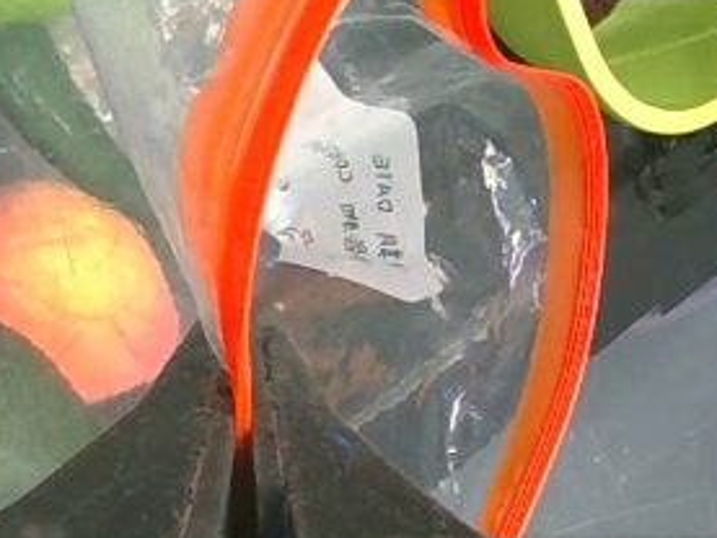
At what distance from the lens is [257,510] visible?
0.084m

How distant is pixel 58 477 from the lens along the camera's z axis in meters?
0.090

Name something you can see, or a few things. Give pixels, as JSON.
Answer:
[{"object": "zipper", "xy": [223, 197]}]

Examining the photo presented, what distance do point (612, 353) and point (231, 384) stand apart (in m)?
0.458

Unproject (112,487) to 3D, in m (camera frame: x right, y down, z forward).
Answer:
(-0.019, 0.017, 0.087)

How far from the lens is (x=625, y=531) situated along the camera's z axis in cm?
58.6

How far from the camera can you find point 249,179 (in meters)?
0.118

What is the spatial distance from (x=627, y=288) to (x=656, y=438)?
88 mm

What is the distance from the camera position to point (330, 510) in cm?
8.3

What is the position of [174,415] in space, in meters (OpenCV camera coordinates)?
(-0.017, 0.014, 0.105)

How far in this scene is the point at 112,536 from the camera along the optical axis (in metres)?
0.077

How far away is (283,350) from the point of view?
12.7 centimetres

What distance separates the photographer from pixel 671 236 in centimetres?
55.8
